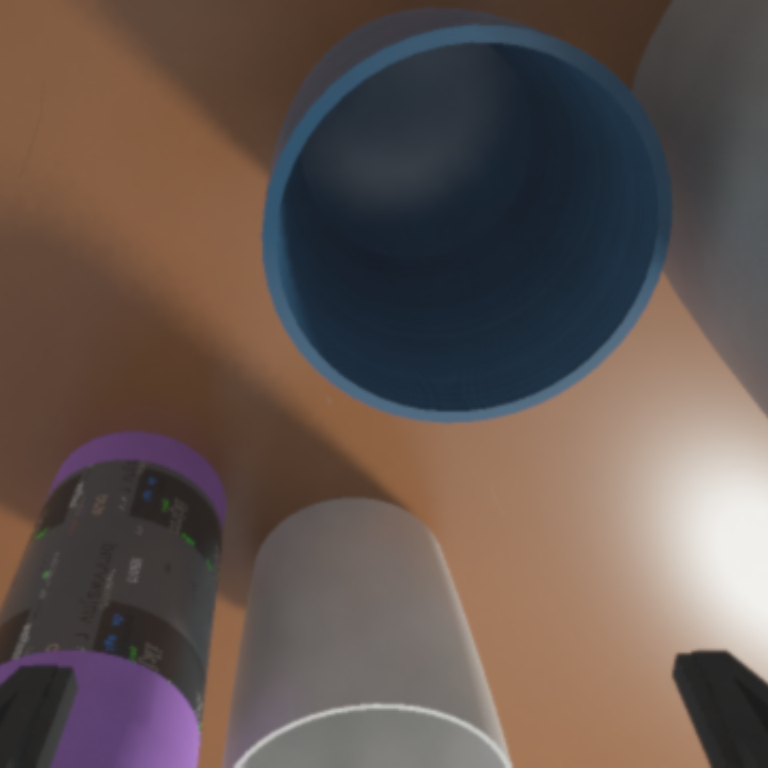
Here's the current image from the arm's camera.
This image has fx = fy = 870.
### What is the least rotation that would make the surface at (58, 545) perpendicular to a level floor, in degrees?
About 0°

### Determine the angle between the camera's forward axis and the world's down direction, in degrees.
About 29°

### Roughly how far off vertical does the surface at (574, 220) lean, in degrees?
About 4°

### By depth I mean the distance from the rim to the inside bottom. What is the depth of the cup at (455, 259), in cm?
About 7.4 cm

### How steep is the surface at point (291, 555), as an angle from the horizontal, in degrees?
About 85°

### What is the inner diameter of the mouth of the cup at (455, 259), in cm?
About 6.9 cm

